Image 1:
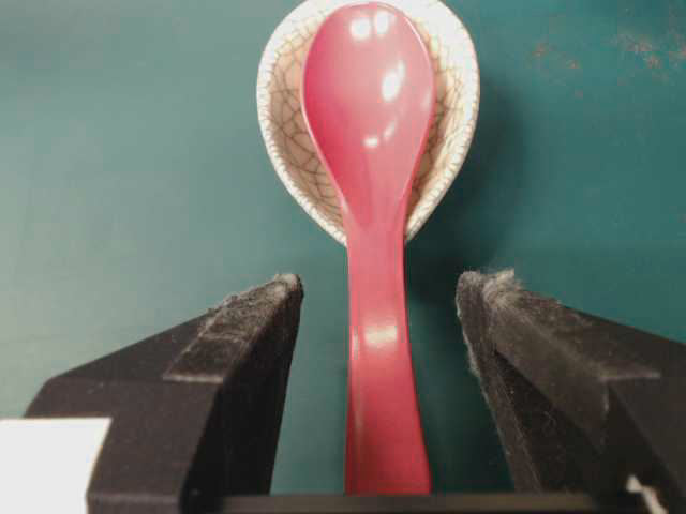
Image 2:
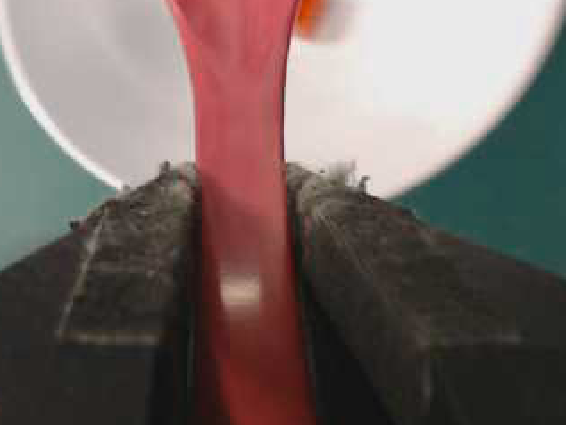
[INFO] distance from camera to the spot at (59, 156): 37.0 cm
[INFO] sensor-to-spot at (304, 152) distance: 32.4 cm
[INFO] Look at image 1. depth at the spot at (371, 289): 15.9 cm
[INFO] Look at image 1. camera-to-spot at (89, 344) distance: 19.8 cm
